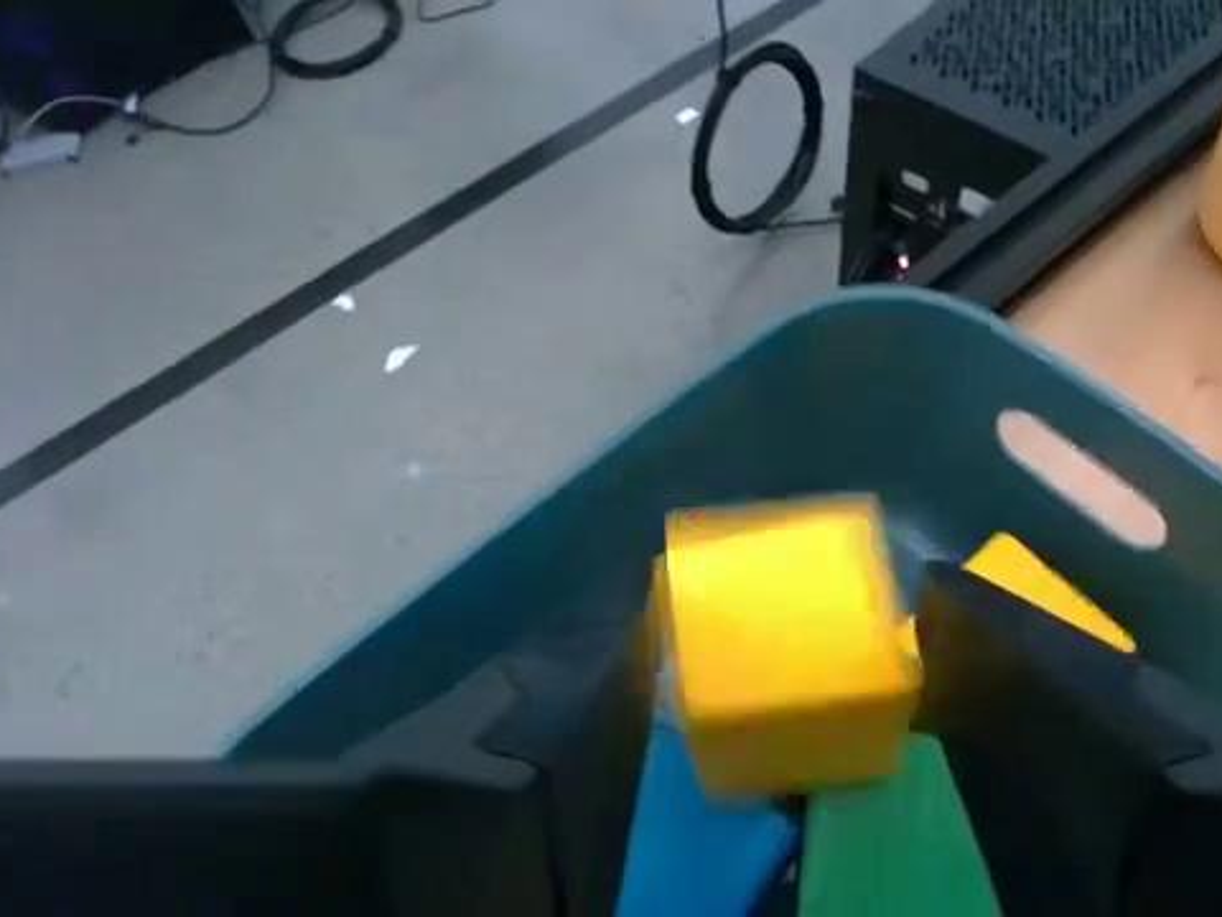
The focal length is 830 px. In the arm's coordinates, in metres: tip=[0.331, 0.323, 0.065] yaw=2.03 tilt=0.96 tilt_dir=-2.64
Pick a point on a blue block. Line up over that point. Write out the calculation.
Blue block: at (709, 849)
Going straight down, the gripper lands at: (787, 610)
Gap right in the image ≈ -0.012 m
Gap up in the image ≈ -0.024 m
Image right, in the arm's axes = (cos(yaw), sin(yaw)) = (cos(2.03), sin(2.03)) = (-0.443, 0.896)
Image up, in the arm's axes = (-sin(yaw), cos(yaw)) = (-0.896, -0.443)
Move = gap right · image right + gap up · image up = -0.012 · (-0.443, 0.896) + (-0.024) · (-0.896, -0.443) = (0.027, 0.000) m
Goal = tip + move = (0.331, 0.323) + (0.027, 0.000) = (0.358, 0.323) m
Distance to move = √(0.027² + 0.000²) = 0.027 m
Lined up to begin with (within 0.02 m)? 0.027 ≥ 0.02, so no
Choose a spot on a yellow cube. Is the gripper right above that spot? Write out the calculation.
Yellow cube: at (798, 676)
Going straight down, the gripper lands at: (787, 610)
Gap right in the image ≈ 0.001 m
Gap up in the image ≈ -0.013 m
Image right, in the arm's axes = (cos(yaw), sin(yaw)) = (cos(2.03), sin(2.03)) = (-0.443, 0.896)
Image up, in the arm's axes = (-sin(yaw), cos(yaw)) = (-0.896, -0.443)
Move = gap right · image right + gap up · image up = 0.001 · (-0.443, 0.896) + (-0.013) · (-0.896, -0.443) = (0.011, 0.007) m
Goal = tip + move = (0.331, 0.323) + (0.011, 0.007) = (0.342, 0.330) m
Distance to move = √(0.011² + 0.007²) = 0.013 m
Lined up (within 0.02 m)? 0.013 < 0.02, so yes
